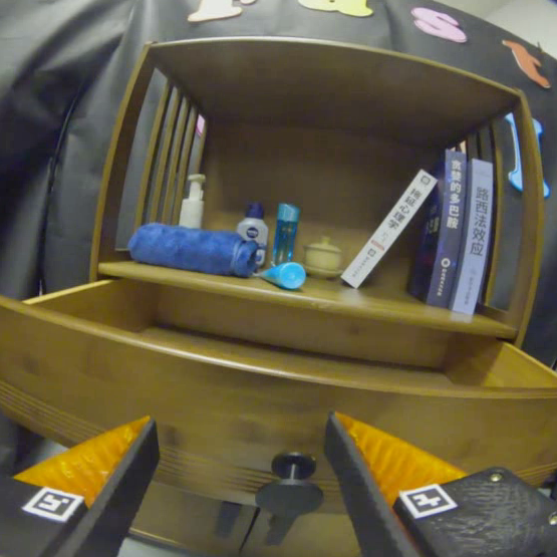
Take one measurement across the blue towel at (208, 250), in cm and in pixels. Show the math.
Real size ≈ 17.1 cm
Edges: (129, 241), (255, 256)
Size in pixels = √((255 − 129)² + (256 − 241)²) = 127 px
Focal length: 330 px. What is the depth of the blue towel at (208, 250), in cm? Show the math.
Distance = focal length × real size ÷ size in pixels = 330 × 17.1 ÷ 127 = 44.4 cm
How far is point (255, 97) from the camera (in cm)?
50.4
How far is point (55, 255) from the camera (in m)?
0.693
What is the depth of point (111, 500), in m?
0.077
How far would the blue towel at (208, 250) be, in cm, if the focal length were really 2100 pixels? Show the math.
Distance = focal length × real size ÷ size in pixels = 2100 × 17.1 ÷ 127 = 282.8 cm
